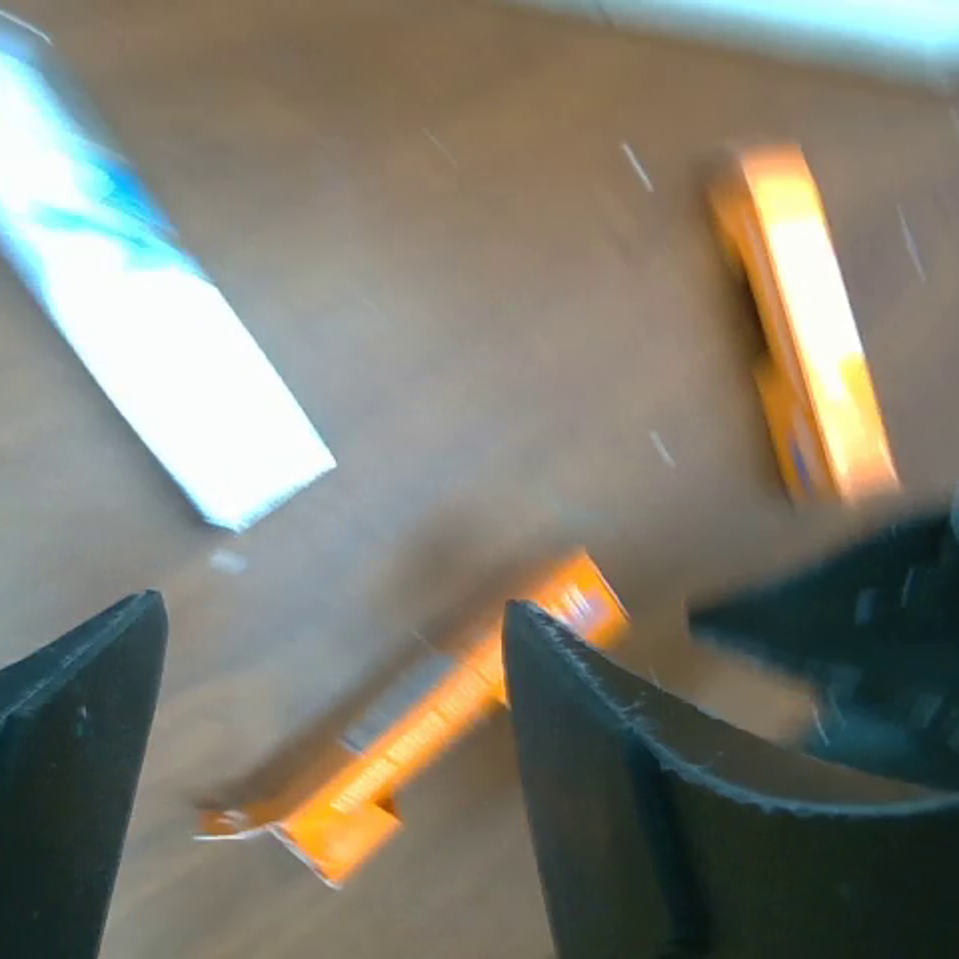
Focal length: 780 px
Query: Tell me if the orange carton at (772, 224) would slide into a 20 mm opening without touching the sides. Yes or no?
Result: no
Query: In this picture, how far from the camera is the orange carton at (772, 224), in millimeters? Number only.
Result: 375
